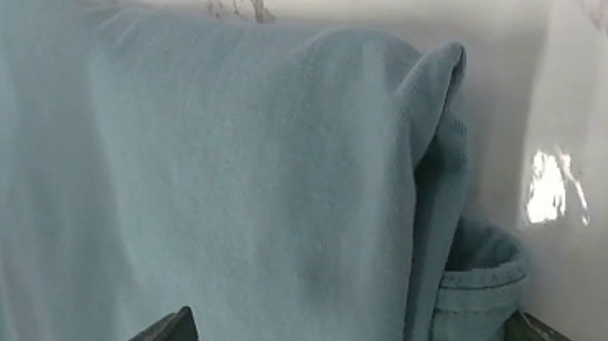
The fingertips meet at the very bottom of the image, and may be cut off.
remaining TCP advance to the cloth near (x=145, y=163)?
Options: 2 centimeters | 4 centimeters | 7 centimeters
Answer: 7 centimeters
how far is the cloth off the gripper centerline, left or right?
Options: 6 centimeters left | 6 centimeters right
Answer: 6 centimeters left
